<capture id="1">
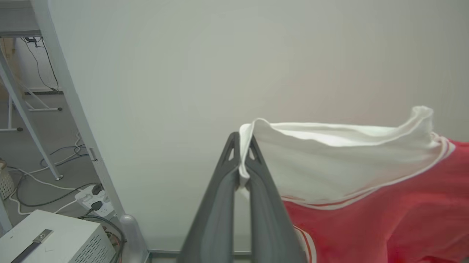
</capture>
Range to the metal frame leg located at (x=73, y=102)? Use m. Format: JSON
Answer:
{"estimate_m": 0.310}
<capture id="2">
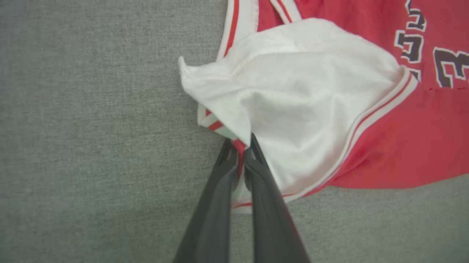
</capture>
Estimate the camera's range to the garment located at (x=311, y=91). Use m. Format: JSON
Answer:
{"estimate_m": 0.102}
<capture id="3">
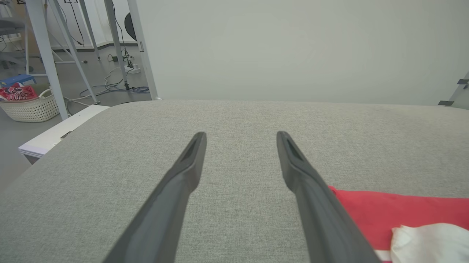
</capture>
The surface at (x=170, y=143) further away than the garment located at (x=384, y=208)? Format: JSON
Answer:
{"estimate": true}
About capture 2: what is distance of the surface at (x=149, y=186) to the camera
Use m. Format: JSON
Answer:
{"estimate_m": 0.108}
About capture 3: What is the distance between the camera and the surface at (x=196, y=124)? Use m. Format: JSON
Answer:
{"estimate_m": 0.348}
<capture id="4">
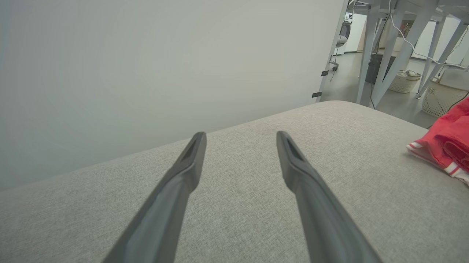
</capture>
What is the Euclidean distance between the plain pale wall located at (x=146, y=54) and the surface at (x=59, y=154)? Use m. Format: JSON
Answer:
{"estimate_m": 0.316}
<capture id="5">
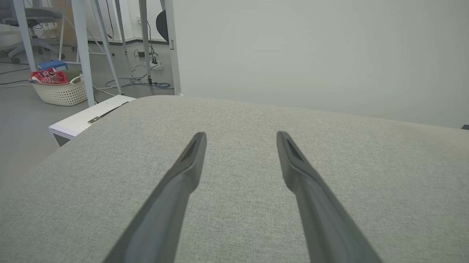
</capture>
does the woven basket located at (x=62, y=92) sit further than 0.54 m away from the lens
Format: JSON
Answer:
{"estimate": true}
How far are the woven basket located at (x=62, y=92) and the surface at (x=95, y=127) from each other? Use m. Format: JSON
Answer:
{"estimate_m": 1.046}
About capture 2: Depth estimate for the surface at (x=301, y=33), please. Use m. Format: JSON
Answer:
{"estimate_m": 0.118}
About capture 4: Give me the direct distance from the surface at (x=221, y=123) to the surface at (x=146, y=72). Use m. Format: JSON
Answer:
{"estimate_m": 0.263}
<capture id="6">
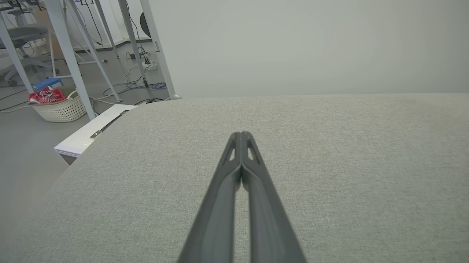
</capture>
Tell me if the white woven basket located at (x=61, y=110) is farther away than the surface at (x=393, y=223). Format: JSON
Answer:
{"estimate": true}
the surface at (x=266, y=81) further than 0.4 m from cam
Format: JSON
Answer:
{"estimate": true}
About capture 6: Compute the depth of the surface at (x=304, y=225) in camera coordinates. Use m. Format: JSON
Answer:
{"estimate_m": 0.201}
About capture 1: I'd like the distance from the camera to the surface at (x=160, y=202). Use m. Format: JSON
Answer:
{"estimate_m": 0.414}
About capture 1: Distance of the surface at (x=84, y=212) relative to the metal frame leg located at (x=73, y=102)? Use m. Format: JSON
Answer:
{"estimate_m": 0.729}
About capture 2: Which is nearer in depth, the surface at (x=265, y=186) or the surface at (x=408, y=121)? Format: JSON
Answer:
{"estimate": "surface at (x=265, y=186)"}
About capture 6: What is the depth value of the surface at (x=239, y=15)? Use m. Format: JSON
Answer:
{"estimate_m": 0.542}
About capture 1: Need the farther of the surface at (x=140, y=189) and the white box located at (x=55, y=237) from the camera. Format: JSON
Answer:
{"estimate": "white box located at (x=55, y=237)"}
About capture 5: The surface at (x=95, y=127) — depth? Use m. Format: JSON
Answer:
{"estimate_m": 0.356}
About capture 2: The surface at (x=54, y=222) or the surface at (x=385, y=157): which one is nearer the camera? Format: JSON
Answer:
{"estimate": "surface at (x=54, y=222)"}
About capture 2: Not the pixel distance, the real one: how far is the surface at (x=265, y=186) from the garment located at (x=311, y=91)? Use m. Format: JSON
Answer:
{"estimate_m": 0.063}
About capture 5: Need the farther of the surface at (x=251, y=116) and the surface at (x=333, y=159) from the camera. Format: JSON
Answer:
{"estimate": "surface at (x=251, y=116)"}
